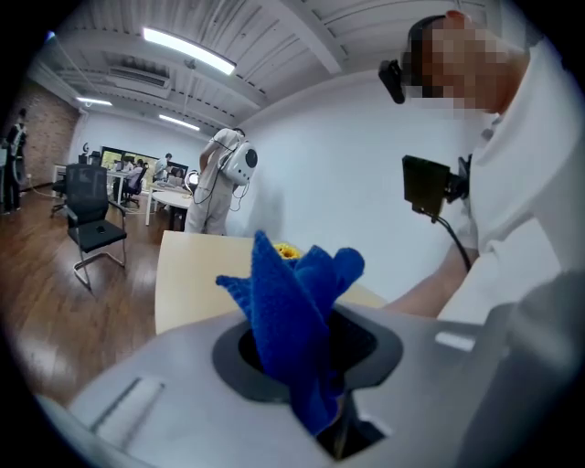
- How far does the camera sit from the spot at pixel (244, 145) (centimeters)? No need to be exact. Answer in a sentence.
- The spot at pixel (244, 145) lies at roughly 110 centimetres from the camera.
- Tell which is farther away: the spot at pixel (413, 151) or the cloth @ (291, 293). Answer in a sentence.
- Comparing the cloth @ (291, 293) and the spot at pixel (413, 151), the more distant object is the spot at pixel (413, 151).
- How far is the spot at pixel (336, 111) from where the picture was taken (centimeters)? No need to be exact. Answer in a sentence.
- The depth of the spot at pixel (336, 111) is 102 centimetres.
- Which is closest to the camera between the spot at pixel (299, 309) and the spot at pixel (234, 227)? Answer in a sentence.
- In the depth comparison of the spot at pixel (299, 309) and the spot at pixel (234, 227), the closer one is the spot at pixel (299, 309).
